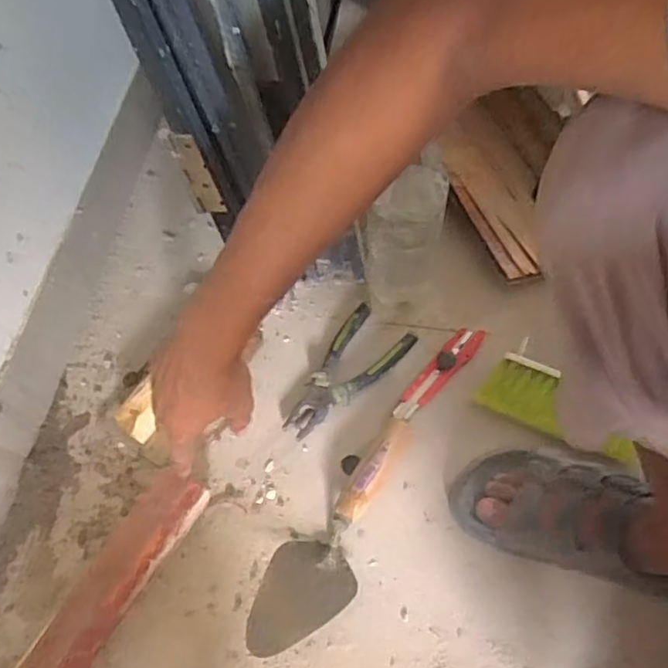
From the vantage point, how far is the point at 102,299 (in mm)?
793

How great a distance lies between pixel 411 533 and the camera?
62.5cm

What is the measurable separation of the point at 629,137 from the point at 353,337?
1.677ft

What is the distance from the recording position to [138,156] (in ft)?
2.933

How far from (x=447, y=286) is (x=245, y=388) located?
0.379m

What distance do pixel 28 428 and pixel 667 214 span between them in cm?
67.0

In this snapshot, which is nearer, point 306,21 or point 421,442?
point 306,21

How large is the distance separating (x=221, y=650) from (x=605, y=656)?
37.2 centimetres

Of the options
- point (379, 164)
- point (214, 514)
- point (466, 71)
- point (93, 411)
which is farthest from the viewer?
point (93, 411)

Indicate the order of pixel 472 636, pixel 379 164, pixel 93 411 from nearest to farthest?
pixel 379 164 < pixel 472 636 < pixel 93 411

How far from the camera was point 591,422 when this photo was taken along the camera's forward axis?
393 mm

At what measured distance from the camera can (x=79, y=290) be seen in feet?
2.517

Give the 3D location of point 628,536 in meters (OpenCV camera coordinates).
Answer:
(0.269, 0.187, 0.537)

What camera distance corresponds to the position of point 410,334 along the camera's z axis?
72.8 centimetres

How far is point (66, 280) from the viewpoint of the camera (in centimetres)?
74.6

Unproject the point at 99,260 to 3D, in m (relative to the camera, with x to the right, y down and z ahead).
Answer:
(-0.307, -0.092, 0.810)

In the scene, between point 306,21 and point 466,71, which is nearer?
point 466,71

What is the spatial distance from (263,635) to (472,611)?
0.680 ft

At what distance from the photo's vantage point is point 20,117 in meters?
0.636

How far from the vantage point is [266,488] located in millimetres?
661

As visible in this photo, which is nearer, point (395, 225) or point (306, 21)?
point (306, 21)

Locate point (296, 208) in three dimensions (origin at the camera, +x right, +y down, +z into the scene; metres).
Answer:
(-0.022, -0.071, 0.362)

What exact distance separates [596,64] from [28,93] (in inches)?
23.44
